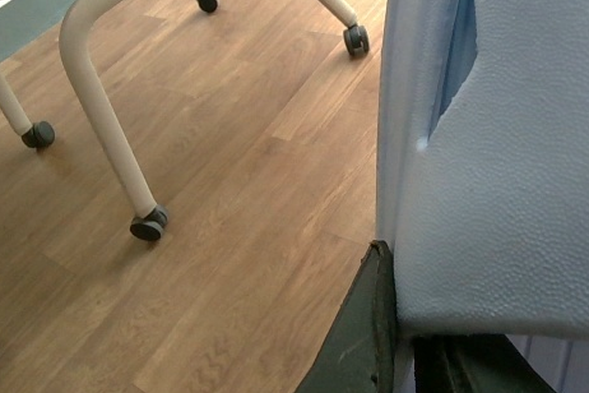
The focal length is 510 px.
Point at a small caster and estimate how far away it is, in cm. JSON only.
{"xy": [38, 137], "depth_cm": 102.0}
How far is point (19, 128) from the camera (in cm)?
100.1
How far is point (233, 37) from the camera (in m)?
1.21
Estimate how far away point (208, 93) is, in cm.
106.8
